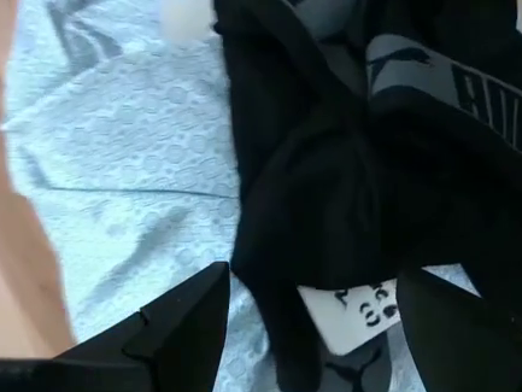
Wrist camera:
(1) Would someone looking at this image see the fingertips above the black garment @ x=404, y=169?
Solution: nope
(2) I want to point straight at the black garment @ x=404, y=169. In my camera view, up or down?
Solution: up
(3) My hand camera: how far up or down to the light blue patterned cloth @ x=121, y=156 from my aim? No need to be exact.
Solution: 25 mm up
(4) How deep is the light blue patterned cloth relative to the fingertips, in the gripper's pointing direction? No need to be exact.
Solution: 64 mm
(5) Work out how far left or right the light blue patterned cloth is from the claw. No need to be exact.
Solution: 76 mm to the left
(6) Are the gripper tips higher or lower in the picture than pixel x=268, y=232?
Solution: lower
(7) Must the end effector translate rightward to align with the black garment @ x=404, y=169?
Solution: yep
